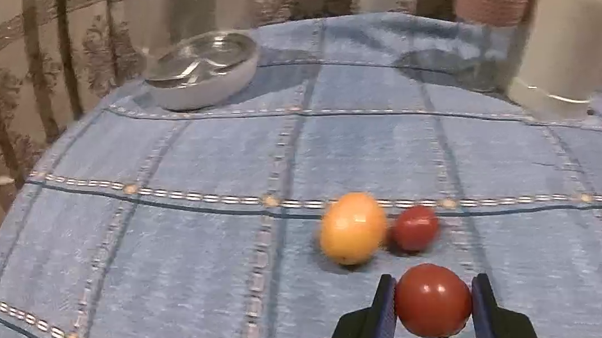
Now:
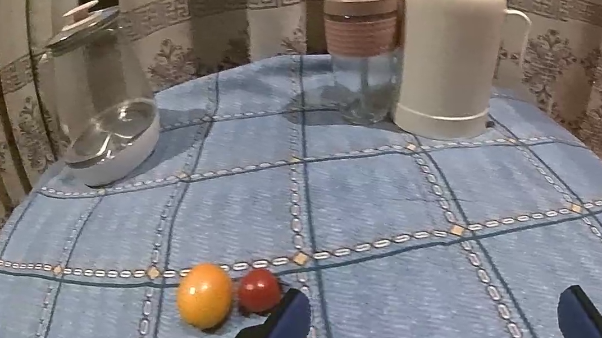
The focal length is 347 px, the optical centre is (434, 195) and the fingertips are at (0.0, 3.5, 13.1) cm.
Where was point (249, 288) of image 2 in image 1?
[409, 226]
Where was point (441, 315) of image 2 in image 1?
[586, 270]
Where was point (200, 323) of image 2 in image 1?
[347, 258]
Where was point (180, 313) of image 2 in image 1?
[316, 246]
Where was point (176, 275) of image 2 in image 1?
[301, 206]
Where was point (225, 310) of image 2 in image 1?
[375, 246]
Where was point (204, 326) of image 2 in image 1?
[350, 262]
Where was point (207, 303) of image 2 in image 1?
[359, 236]
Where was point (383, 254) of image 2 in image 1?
[529, 209]
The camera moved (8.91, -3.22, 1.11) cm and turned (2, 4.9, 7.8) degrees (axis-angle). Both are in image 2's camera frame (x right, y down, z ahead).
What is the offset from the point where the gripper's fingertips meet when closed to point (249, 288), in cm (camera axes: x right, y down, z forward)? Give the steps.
Same point in image 1: (409, 226)
Lens distortion: too large to triangulate
Depth ~ 18.9 cm
Right of the camera ~ -11.6 cm
Down from the camera ~ 5.8 cm
Offset = (right, down, depth) - fingertips = (-11.6, 5.8, 18.9) - (0.0, 3.5, 13.1) = (-11.6, 2.3, 5.8) cm
Is that point where the fingertips would close? no
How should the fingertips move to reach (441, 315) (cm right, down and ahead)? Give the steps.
Same point in image 1: (586, 270)
Lens distortion: too large to triangulate
Depth ~ 21.7 cm
Right of the camera ~ 0.4 cm
Down from the camera ~ 7.8 cm
Offset = (right, down, depth) - fingertips = (0.4, 7.8, 21.7) - (0.0, 3.5, 13.1) = (0.4, 4.3, 8.6) cm
Is that point where the fingertips would close? no
